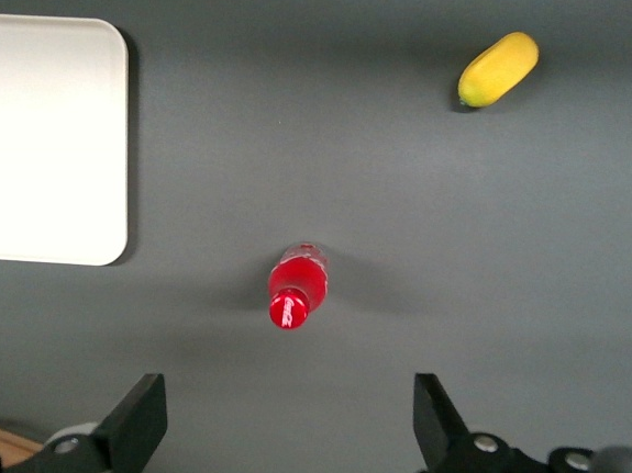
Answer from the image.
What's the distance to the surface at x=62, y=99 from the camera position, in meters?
Roughly 0.461 meters
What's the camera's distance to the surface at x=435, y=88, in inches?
Roughly 17.9 inches
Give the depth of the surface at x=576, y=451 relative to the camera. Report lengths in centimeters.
Roughly 9.0 centimeters
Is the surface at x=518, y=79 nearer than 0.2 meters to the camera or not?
No
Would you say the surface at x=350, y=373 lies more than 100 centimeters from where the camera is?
No
